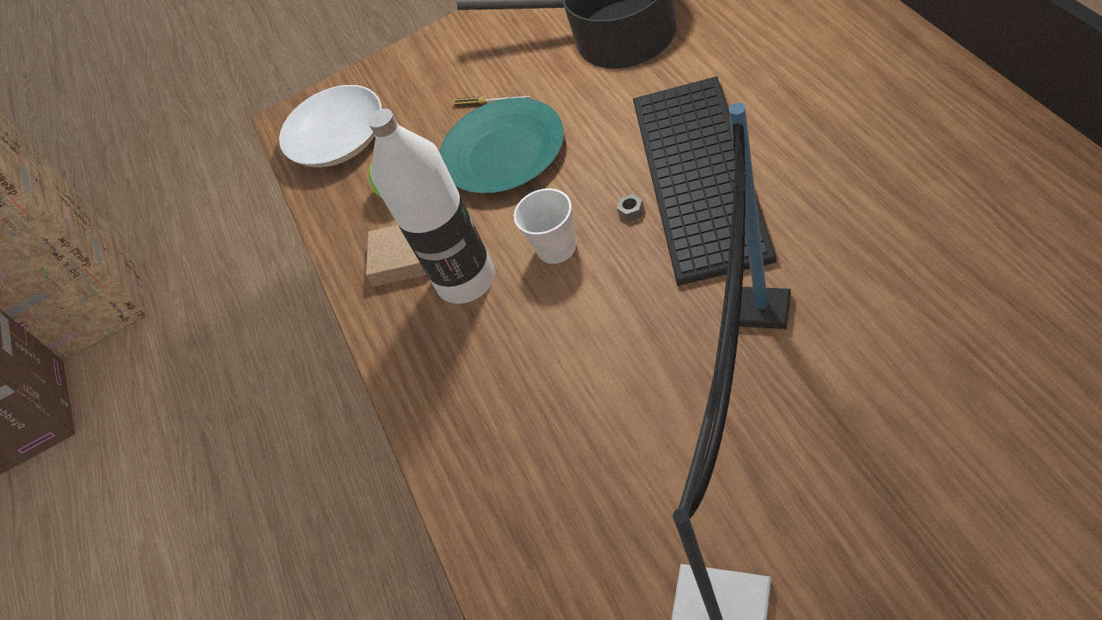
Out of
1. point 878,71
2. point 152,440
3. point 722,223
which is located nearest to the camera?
point 722,223

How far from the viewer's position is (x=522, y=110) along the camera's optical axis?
149.8cm

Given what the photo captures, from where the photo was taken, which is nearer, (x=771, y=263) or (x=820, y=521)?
(x=820, y=521)

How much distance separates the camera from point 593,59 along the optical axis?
5.020 ft

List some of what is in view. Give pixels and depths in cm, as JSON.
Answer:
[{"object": "plate", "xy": [502, 145], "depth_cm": 148.1}, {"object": "nut", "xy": [629, 203], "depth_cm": 134.6}]

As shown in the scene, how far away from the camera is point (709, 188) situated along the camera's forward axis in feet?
4.304

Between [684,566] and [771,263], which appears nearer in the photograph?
[684,566]

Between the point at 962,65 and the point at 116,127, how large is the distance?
96.42 inches

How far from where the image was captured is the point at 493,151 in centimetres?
147.8

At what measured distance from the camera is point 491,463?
1169 mm

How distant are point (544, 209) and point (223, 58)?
202.7cm

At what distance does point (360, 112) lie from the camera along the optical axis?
5.258ft

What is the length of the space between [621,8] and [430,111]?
1.184 ft

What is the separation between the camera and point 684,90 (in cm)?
143.3

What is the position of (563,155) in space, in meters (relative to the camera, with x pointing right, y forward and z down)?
(0.019, 1.442, -0.232)

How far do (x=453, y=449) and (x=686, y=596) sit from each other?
34.8 centimetres

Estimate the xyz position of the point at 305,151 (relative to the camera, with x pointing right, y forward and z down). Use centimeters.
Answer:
(-40.4, 158.1, -26.1)

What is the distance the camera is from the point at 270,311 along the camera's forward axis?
90.57 inches
